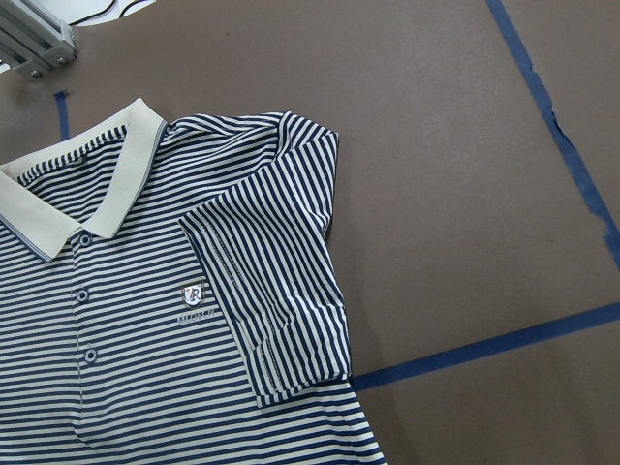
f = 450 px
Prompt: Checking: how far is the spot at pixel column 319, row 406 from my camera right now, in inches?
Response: About 11.9 in

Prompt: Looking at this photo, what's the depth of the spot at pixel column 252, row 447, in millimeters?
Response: About 307 mm

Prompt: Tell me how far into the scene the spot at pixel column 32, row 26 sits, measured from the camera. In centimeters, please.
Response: About 41.2 cm

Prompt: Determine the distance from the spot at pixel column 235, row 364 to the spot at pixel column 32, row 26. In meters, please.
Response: About 0.361 m

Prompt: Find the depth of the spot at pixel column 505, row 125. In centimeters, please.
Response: About 32.2 cm

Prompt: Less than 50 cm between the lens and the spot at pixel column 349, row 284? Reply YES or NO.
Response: YES

